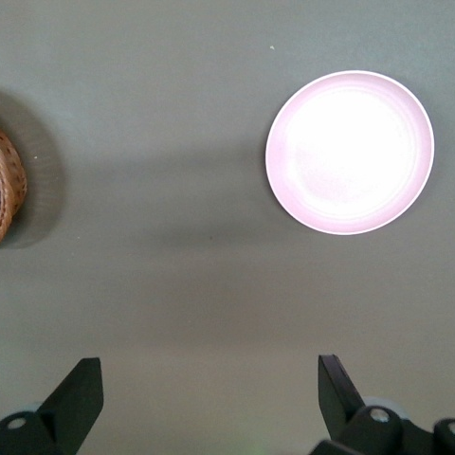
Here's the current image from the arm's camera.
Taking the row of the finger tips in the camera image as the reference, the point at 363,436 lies below it.
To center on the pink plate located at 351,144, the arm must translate right.
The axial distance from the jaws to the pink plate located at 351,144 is 12.0 in.
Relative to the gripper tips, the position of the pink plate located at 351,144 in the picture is higher.
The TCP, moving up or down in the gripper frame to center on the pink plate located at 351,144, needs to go 5.1 in up.
